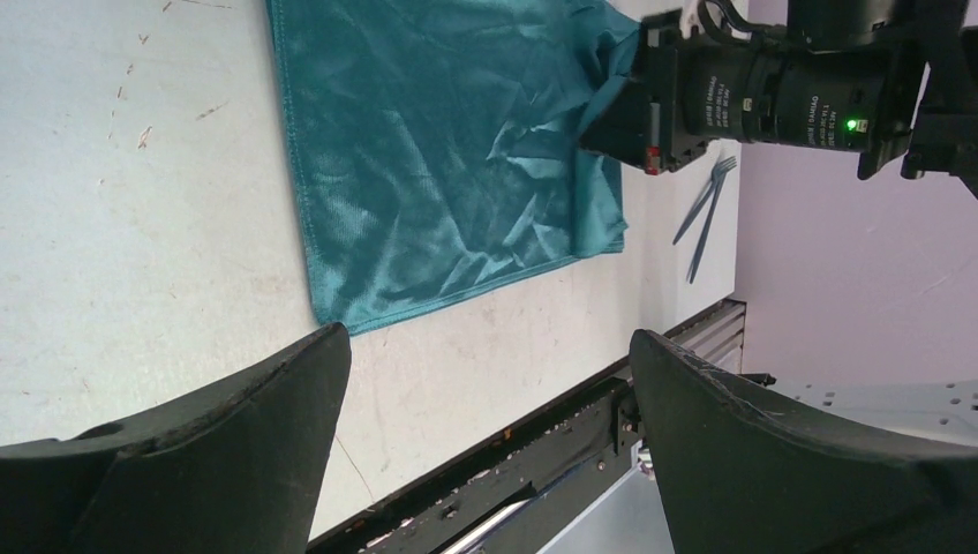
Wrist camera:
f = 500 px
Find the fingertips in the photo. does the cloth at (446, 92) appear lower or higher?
In the photo, the cloth at (446, 92) appears higher than the fingertips.
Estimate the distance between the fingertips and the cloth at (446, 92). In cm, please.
That's about 24.5 centimeters.
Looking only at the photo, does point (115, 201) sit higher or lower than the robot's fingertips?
Point (115, 201) is higher in the photo.
